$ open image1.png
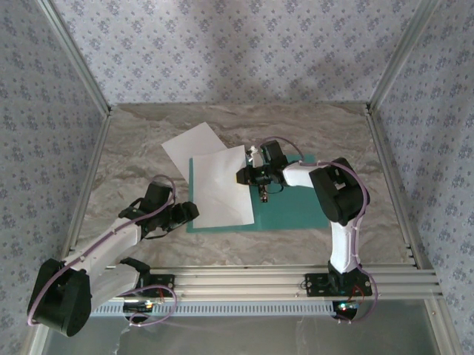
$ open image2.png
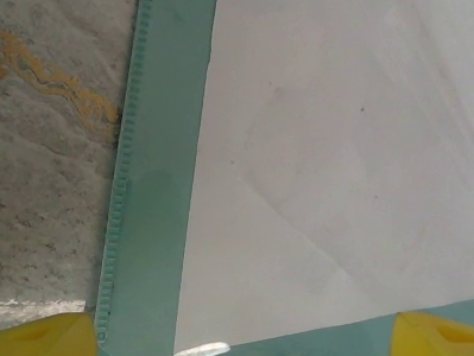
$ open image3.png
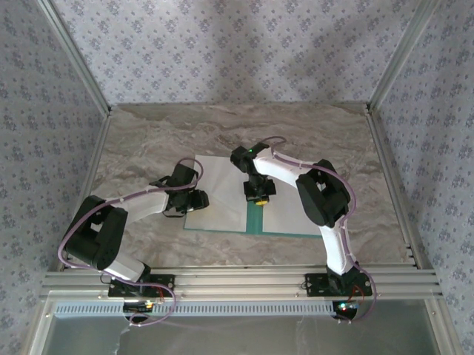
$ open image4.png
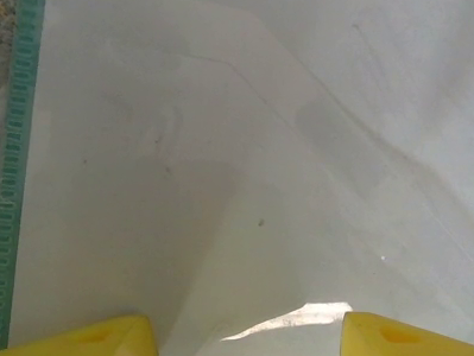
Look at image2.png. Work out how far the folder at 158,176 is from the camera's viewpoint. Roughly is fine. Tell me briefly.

Somewhere near 12 centimetres.

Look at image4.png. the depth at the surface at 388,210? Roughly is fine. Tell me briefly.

Roughly 10 centimetres from the viewpoint.

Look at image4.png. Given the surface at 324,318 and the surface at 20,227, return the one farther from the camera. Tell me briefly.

Looks like the surface at 324,318.

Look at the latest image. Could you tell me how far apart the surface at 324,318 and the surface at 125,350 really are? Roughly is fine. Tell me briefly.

My estimate is 5 centimetres.

